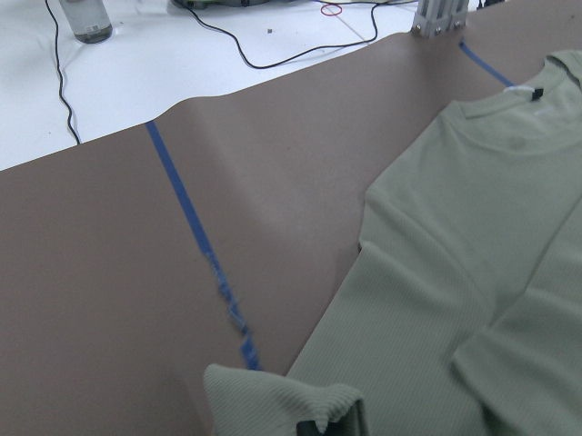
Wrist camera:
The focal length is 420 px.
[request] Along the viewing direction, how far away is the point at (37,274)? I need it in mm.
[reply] 366 mm
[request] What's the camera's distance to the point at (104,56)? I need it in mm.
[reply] 749 mm
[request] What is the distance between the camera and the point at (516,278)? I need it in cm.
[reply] 34.9 cm
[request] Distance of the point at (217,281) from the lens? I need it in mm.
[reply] 357 mm
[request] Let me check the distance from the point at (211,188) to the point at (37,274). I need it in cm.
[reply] 17.0 cm
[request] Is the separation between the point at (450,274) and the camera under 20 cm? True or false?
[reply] False
